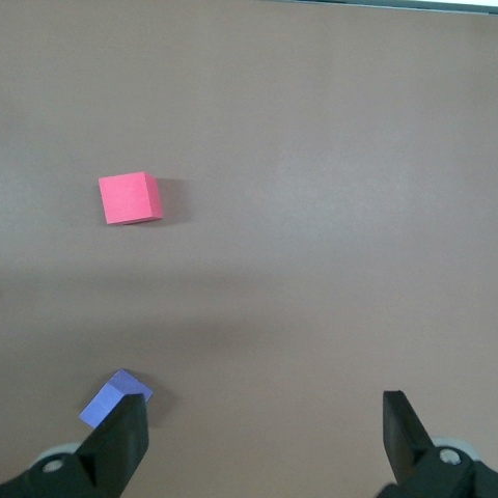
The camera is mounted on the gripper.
(1) Looking at the gripper camera image, is the pink block @ (x=130, y=196) narrower than 0.1 meters?
Solution: Yep.
(2) hey, quick one: which side does the purple block @ (x=122, y=383) need to scoot toward to be centred horizontally in the picture?
Solution: Right.
(3) To be horizontally centred in the wrist-camera photo, does the pink block @ (x=130, y=196) need to move right or left?
Solution: Right.
